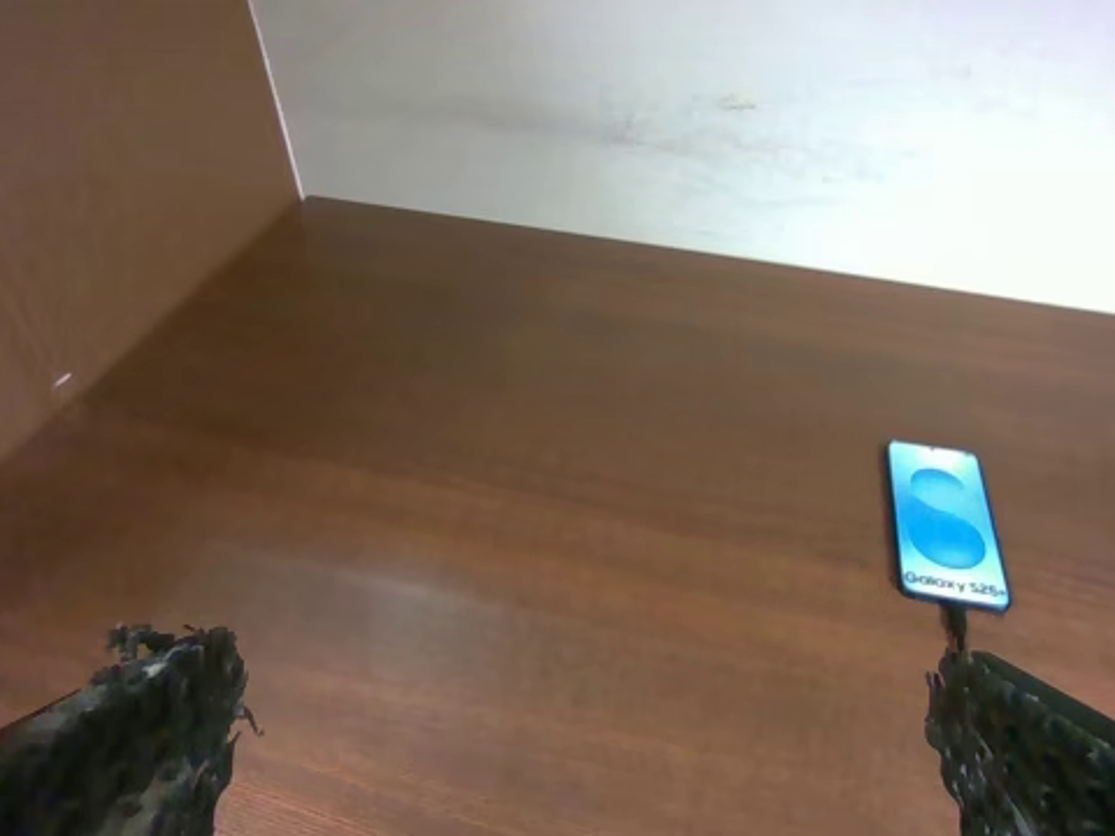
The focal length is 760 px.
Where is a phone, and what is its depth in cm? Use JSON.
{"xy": [953, 570], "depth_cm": 54.3}
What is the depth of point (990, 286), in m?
0.828
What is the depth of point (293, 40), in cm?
81.9
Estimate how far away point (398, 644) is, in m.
0.488
